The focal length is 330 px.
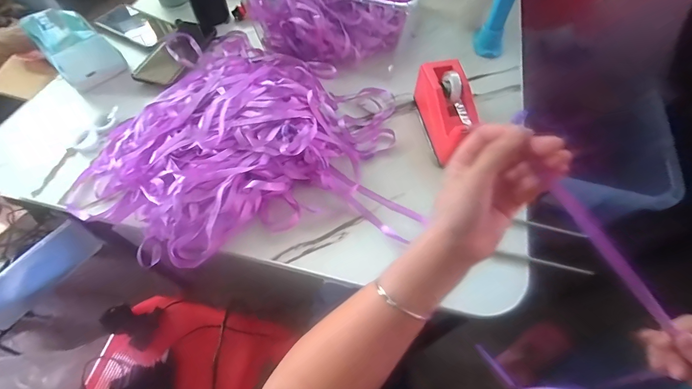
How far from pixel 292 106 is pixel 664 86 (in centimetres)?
122.5

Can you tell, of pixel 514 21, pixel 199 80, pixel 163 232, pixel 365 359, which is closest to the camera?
pixel 365 359

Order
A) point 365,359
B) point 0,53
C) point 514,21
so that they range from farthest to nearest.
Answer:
point 0,53
point 514,21
point 365,359

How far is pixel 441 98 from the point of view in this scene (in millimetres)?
453

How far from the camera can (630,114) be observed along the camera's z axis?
865 millimetres

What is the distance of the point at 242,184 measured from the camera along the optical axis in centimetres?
41.8

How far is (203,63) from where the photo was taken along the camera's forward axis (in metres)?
0.565

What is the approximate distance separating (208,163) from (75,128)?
0.351m

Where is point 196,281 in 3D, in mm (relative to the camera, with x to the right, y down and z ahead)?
(-475, 278, 1038)

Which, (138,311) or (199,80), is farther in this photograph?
(138,311)

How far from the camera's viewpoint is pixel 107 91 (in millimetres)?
574

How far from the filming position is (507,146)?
0.828 feet

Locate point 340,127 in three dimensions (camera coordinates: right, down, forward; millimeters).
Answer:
(-8, -98, 477)

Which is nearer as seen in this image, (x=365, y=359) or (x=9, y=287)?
(x=365, y=359)

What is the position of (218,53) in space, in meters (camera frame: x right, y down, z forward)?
(-0.227, -0.252, 0.580)

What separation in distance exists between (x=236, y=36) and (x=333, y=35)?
0.671ft

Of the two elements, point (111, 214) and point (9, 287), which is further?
point (9, 287)

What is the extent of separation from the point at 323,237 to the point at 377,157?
143 millimetres

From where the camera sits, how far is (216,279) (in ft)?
3.447

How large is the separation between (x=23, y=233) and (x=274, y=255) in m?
0.828

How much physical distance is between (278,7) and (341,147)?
30.0cm

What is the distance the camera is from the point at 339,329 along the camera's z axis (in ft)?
0.932

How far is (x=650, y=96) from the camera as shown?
0.759m
